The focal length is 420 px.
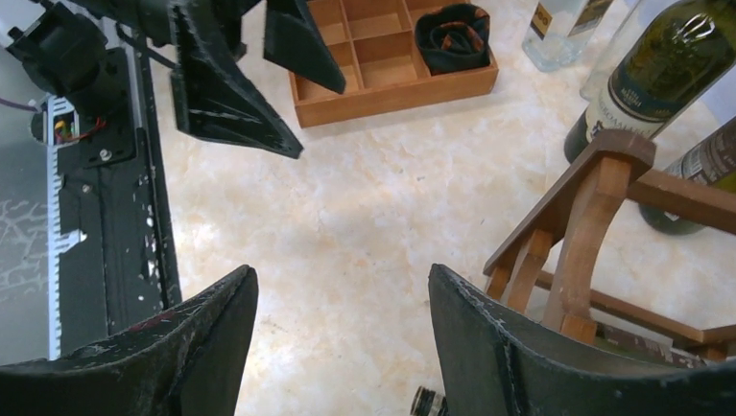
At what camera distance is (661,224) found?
0.474m

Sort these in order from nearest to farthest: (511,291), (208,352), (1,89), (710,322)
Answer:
(208,352) < (511,291) < (710,322) < (1,89)

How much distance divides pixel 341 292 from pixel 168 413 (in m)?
0.395

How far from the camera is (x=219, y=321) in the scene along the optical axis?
10.2 cm

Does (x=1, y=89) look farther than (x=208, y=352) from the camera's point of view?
Yes

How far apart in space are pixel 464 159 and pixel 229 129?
32.5cm

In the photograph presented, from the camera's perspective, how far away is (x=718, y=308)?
450 millimetres

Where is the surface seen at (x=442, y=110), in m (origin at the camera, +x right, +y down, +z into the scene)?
(0.099, -0.129, 0.559)

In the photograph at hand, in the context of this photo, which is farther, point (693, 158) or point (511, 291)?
point (693, 158)

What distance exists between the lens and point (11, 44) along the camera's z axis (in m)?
0.421

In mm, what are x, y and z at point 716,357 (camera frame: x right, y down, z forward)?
(324, 139, 390)

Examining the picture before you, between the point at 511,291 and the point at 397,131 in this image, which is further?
the point at 397,131

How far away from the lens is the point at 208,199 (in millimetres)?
514

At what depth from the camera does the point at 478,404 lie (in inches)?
3.71

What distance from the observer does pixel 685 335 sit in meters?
0.399

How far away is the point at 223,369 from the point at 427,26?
516 mm

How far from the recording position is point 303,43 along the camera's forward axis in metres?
0.334

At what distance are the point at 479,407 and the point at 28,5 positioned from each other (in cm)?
56.5

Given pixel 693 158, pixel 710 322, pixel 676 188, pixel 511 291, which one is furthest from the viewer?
pixel 710 322

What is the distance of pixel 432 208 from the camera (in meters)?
0.503

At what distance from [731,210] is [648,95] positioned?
194mm

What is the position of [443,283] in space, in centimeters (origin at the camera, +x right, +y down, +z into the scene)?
(2.3, 2.3, 12.8)

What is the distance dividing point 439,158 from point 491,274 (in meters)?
0.163
